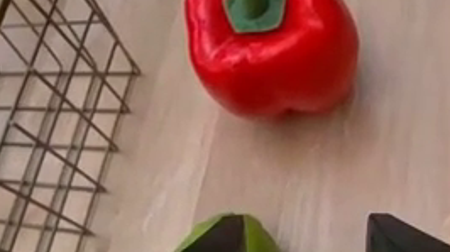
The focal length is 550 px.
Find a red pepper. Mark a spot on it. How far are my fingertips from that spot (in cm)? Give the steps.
Where the fingertips would meet: pixel (303, 247), depth ≈ 11.0 cm
Red pepper: pixel (271, 26), depth ≈ 23.2 cm
Forward = object depth − fingertip depth = 23.2 − 11.0 = 12.2 cm
Right of the fingertips ≈ -0.2 cm
Down from the fingertips ≈ -7.2 cm
Straight-line distance = √(forward² + right² + down²) = √(12.2² + (-0.2)² + (-7.2)²) = 14.2 cm
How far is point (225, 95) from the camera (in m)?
0.243
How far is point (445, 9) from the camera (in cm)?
28.5
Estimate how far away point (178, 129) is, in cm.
31.2
